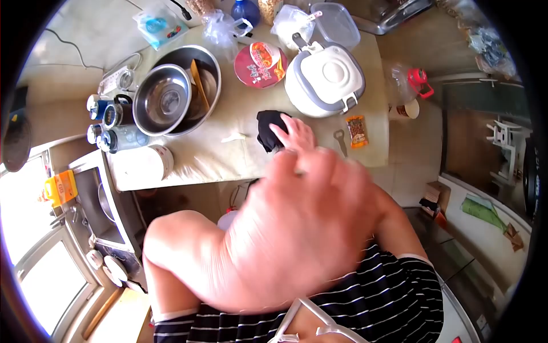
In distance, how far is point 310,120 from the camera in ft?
1.710

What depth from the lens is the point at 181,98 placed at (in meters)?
0.426

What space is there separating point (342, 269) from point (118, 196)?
3.043 ft

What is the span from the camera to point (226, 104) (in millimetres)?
511

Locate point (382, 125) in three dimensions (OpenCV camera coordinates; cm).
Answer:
(40.0, -18.8, 51.0)

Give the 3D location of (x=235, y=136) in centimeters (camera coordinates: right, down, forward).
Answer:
(-10.7, -13.4, 53.8)

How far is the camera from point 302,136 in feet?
1.351

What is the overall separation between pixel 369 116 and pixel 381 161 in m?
0.173

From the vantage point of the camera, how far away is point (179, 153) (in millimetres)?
561

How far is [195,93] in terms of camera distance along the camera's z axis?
475mm

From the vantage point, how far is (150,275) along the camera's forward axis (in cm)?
17.7

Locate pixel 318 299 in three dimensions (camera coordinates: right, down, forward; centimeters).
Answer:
(5.6, 13.9, 16.2)

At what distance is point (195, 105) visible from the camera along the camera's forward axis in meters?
0.498

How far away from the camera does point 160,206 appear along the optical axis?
170.3 cm

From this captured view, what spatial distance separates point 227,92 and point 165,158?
289mm

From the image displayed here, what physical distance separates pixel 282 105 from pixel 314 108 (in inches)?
4.74
